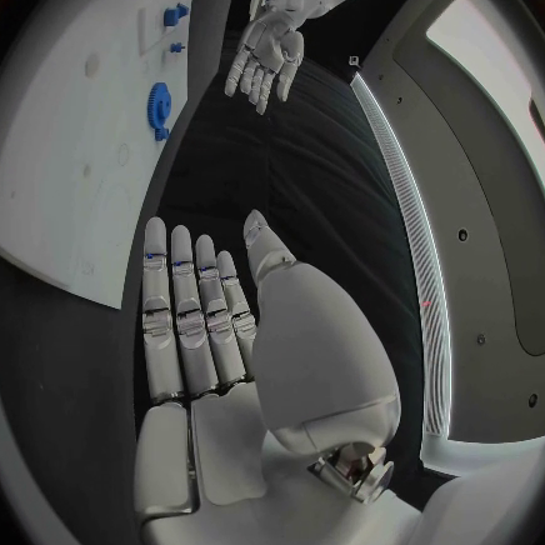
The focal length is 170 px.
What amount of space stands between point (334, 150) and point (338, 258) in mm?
801

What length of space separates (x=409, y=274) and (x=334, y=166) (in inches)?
35.97

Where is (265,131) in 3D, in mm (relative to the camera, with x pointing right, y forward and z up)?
(-50, 1006, 765)

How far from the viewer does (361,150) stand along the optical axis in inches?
53.48

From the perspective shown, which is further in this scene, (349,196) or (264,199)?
(349,196)

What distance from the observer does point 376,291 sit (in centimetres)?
93.3

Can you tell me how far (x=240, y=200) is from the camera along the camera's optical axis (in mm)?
795

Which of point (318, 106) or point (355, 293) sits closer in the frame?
point (355, 293)

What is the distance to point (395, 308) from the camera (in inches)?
37.82

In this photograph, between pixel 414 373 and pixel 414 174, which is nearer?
pixel 414 373

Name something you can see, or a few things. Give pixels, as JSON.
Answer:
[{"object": "gear", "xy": [156, 110]}]

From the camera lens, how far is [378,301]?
0.916 metres

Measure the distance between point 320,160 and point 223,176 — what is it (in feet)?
2.305

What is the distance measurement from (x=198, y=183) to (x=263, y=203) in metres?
0.340

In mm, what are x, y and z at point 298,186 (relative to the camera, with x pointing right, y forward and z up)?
(148, 942, 403)

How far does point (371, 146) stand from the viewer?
4.848ft

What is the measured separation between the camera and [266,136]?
0.994 m

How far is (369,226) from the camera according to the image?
3.508ft
